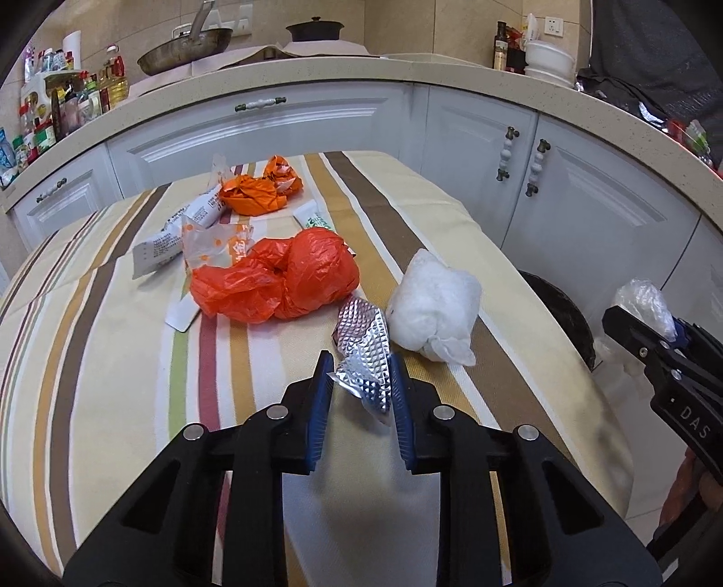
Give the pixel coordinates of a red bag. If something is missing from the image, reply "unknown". (x=280, y=280)
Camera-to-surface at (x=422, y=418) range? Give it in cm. The distance between the lens and the surface at (x=422, y=418) is 7.7 cm.
